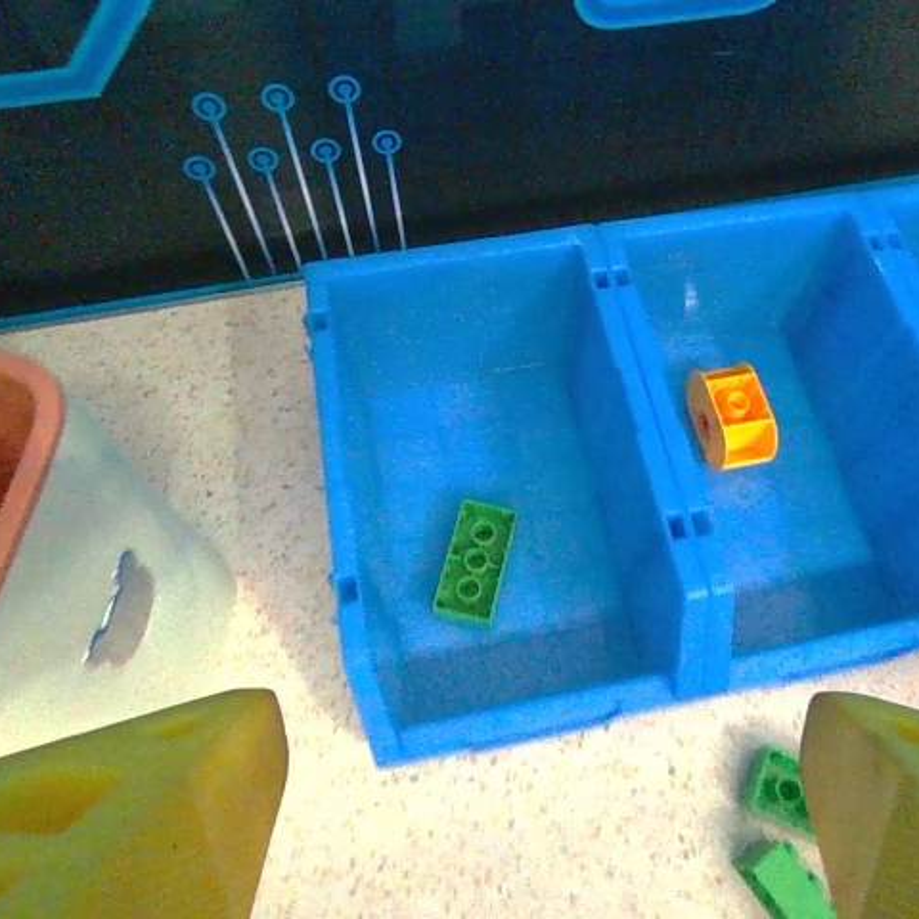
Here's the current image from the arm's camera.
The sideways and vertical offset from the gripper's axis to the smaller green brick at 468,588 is 40 mm left and 176 mm down.
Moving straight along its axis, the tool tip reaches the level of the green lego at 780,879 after 148 mm.
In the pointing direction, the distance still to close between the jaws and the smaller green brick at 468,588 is 263 mm.
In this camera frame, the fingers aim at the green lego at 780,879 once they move down.
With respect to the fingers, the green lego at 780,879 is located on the right.
